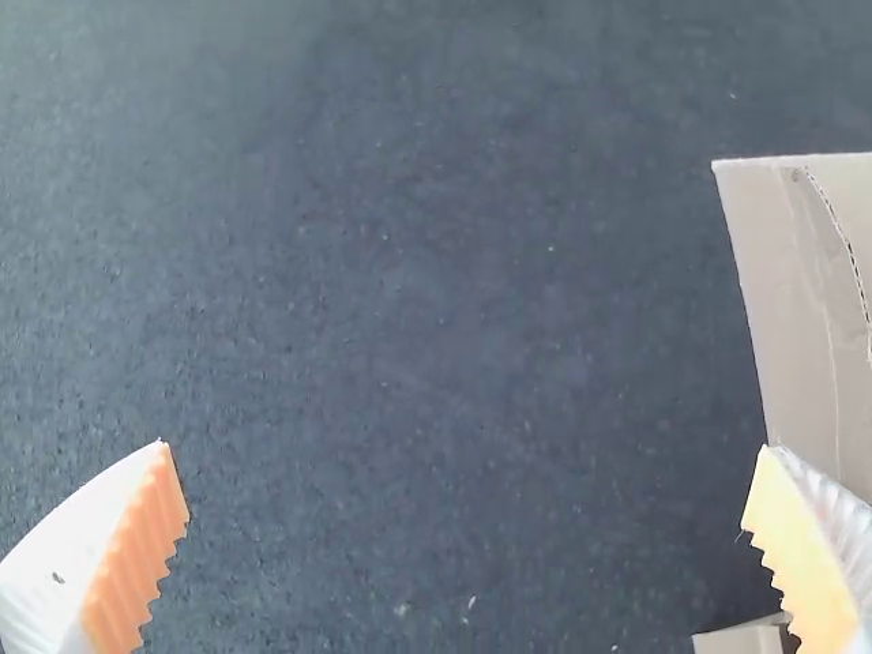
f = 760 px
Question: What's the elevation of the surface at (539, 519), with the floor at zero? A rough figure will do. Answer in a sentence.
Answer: Its height is 0 inches.

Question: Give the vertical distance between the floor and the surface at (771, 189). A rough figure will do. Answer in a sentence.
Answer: It's 5 inches up.

